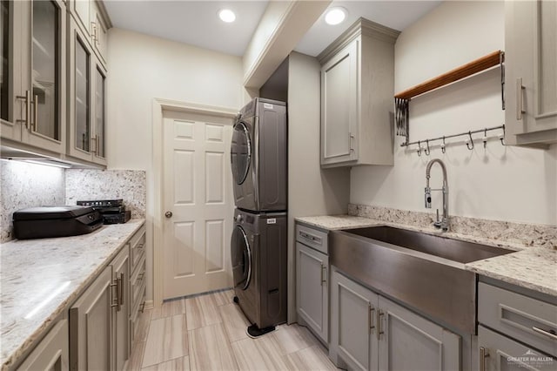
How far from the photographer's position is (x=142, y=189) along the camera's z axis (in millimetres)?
2273

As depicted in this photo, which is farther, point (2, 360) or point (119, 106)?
point (119, 106)

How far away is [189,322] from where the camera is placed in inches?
81.8

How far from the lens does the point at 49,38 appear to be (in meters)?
1.23

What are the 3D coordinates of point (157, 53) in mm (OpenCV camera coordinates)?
(-1199, -1303, 2348)

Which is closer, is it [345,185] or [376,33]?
[376,33]

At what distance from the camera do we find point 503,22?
1342 millimetres

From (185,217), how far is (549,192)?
271cm

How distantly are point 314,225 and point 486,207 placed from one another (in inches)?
41.8

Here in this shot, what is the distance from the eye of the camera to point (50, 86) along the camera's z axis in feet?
4.09

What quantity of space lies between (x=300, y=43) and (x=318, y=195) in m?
1.33

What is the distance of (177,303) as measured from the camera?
2412mm

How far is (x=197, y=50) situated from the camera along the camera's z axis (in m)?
2.49

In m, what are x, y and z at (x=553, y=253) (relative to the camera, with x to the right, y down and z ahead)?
(1.23, 0.31, 1.06)

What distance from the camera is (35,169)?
5.34ft

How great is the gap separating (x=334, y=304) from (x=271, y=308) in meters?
0.61

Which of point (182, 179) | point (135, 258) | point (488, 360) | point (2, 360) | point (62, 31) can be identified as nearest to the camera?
point (2, 360)

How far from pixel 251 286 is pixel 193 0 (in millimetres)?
2332

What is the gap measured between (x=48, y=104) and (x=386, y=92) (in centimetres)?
223

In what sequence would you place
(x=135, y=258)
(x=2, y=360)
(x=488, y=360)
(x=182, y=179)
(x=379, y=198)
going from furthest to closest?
(x=182, y=179) → (x=379, y=198) → (x=135, y=258) → (x=488, y=360) → (x=2, y=360)

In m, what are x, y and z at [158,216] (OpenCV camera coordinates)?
(-1.16, 0.30, 2.31)

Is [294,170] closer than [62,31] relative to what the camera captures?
No

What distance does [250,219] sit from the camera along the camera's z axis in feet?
6.66
